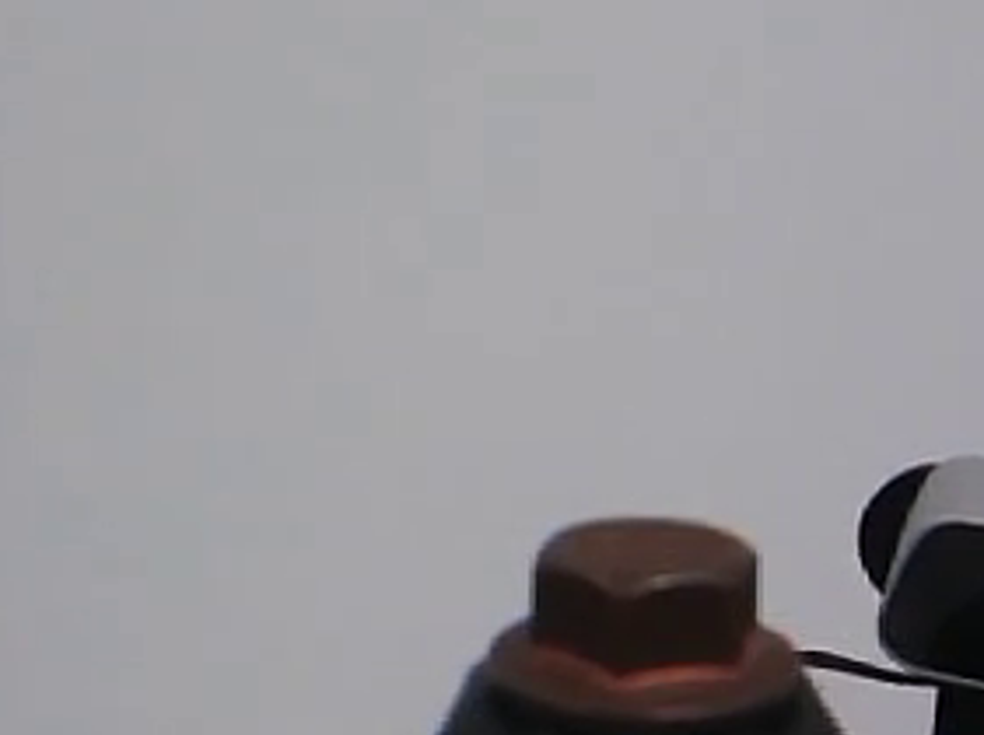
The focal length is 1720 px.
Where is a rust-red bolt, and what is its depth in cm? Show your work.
Position in the image: (642, 593)
Edge pixels: (530, 595), (758, 595)
Span in the image = 758 − 530 = 228 px
Actual span ≈ 1.4 cm
Depth = focal length × actual span ÷ span in the image = 1720 × 1.4 ÷ 228 = 10.6 cm
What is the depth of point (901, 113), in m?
0.578
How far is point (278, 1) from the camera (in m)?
0.603
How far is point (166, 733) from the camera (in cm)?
68.9
